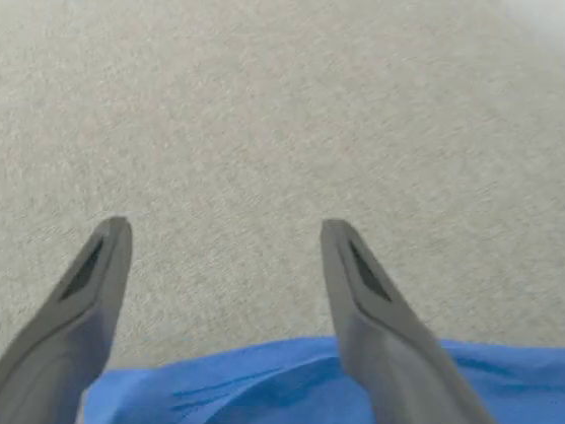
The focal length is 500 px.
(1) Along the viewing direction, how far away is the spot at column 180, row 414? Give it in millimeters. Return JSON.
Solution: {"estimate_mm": 195}
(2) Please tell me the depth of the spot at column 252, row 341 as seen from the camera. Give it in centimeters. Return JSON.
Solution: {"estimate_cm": 21.8}
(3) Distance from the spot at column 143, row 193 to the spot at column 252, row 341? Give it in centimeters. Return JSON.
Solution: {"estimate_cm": 9.6}
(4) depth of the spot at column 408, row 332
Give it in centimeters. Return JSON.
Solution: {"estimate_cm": 8.2}
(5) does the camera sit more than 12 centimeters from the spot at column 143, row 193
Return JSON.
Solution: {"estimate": true}
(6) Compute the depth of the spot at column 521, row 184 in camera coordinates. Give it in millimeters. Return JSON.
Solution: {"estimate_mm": 266}
